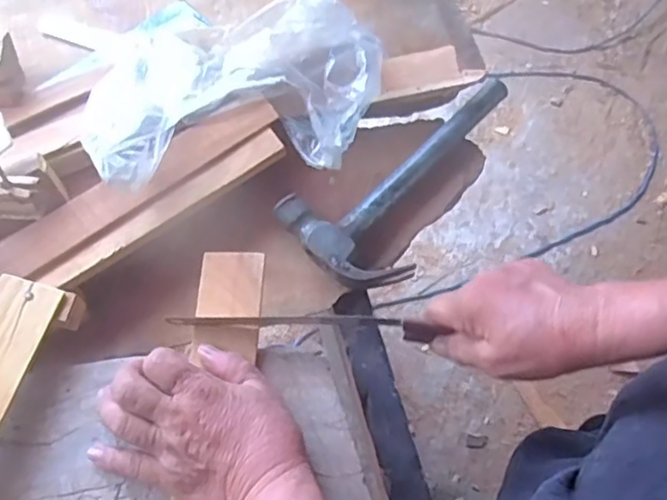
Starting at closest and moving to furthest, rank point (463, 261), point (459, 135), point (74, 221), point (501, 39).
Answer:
1. point (74, 221)
2. point (459, 135)
3. point (463, 261)
4. point (501, 39)

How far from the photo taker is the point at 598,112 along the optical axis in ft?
4.633

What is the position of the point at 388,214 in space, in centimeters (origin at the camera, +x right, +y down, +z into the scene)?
(4.6, -3.0, 53.6)

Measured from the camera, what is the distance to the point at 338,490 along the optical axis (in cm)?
41.1

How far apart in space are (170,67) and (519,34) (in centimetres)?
117.9

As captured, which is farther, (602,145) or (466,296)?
(602,145)

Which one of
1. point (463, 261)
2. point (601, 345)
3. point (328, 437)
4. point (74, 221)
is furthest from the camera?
point (463, 261)

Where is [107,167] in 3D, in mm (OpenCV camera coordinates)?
(-170, -61, 477)

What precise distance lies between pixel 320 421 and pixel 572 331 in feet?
0.570

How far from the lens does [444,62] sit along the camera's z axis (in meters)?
0.567

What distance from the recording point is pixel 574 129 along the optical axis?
1.399 meters

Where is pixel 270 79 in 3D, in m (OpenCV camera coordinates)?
(-0.048, -0.130, 0.486)

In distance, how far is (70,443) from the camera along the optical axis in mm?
427

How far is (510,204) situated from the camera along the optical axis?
1329 mm

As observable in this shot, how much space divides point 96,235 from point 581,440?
14.86 inches

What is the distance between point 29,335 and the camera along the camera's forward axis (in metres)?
0.435

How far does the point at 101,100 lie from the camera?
55.0 cm

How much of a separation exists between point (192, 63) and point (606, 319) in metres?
0.384

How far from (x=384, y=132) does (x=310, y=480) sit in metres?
0.327

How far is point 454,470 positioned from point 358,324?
2.337 ft

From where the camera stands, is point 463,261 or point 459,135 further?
point 463,261

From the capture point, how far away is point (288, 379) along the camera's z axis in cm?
44.2

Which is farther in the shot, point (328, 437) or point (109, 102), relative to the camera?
point (109, 102)
